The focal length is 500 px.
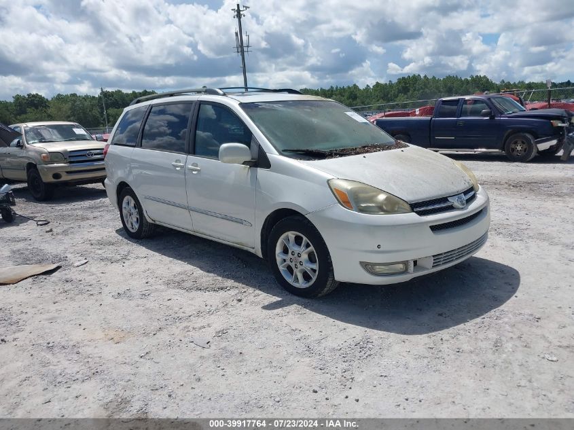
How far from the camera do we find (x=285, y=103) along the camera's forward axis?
534cm

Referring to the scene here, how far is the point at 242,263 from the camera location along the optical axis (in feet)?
18.4

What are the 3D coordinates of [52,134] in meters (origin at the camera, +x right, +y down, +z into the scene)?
(-5.62, -1.94, 11.95)

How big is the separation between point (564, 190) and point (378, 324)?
6.37 metres

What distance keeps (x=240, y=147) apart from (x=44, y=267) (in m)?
2.99

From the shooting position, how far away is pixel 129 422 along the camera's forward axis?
114 inches

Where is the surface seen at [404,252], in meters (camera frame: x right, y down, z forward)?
(0.91, 0.29, 3.87)

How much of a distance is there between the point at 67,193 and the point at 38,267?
690 centimetres

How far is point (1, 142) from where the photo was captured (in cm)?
1276

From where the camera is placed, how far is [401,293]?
4492mm

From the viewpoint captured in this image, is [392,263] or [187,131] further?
[187,131]

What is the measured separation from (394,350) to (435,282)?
136cm

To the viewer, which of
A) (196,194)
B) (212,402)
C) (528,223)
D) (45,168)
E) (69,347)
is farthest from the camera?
(45,168)

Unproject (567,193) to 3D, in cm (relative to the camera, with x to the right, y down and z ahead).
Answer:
(472, -37, 838)

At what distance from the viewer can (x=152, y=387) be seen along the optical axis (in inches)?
127

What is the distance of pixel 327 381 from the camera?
10.4ft

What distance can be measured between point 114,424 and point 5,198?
7049mm

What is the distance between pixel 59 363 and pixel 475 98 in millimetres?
12674

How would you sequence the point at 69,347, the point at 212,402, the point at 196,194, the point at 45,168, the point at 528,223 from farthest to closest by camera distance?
1. the point at 45,168
2. the point at 528,223
3. the point at 196,194
4. the point at 69,347
5. the point at 212,402

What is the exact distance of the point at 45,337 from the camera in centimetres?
405

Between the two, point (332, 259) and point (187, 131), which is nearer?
point (332, 259)

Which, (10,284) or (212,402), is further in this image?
(10,284)

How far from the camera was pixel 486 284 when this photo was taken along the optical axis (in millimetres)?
4531
